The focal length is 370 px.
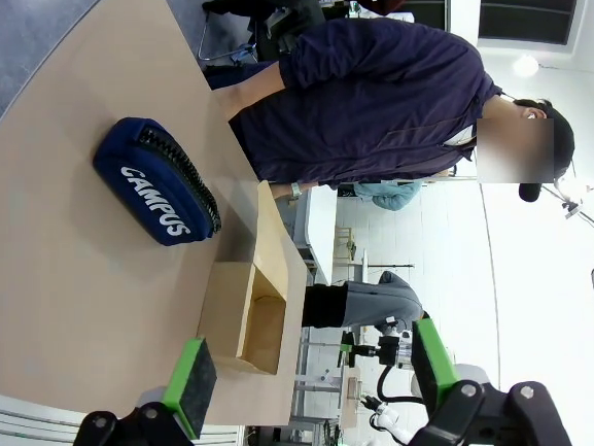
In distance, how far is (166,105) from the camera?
554mm

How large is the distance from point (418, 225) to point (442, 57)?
4.354 meters

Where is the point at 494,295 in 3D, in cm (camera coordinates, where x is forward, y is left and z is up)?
(413.2, -245.4, -88.8)

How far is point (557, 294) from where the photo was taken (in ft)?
12.597

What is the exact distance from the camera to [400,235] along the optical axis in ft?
15.992

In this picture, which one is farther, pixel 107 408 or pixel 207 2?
pixel 207 2

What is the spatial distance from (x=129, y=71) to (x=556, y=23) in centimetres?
582.4

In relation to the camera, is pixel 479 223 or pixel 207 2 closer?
pixel 207 2

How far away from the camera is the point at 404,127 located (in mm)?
838

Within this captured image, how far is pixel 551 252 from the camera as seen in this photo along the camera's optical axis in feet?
13.459

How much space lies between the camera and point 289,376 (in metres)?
1.189

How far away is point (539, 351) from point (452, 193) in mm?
2481

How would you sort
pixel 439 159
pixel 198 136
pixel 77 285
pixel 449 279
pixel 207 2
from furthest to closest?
pixel 449 279, pixel 207 2, pixel 439 159, pixel 198 136, pixel 77 285

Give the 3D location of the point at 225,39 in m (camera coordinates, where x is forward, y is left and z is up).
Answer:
(2.602, 0.551, 1.408)

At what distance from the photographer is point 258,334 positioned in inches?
34.00

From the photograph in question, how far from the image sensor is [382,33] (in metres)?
0.738

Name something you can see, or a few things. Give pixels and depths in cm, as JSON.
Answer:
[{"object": "box", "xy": [245, 318], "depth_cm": 64.5}, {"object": "pouch", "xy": [158, 192], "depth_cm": 44.0}]

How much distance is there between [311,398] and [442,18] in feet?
16.423
